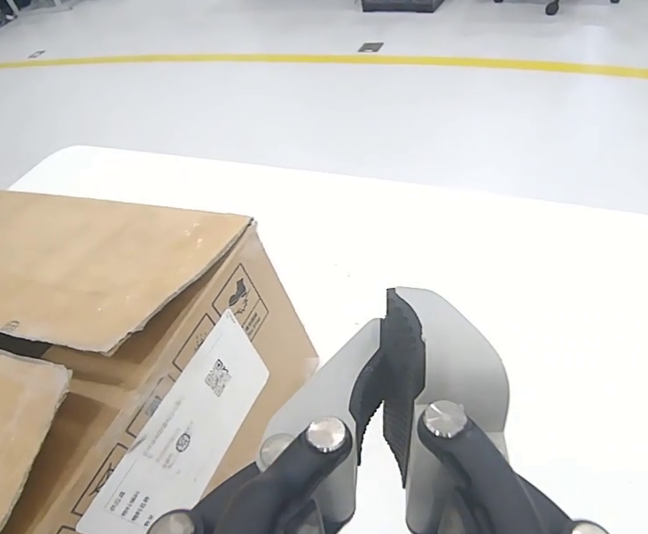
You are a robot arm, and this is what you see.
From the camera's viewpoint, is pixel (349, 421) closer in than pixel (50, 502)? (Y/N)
Y

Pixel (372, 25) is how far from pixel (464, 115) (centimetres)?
approx 113.3 centimeters

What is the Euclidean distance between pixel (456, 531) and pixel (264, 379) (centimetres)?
approx 24.7 centimeters

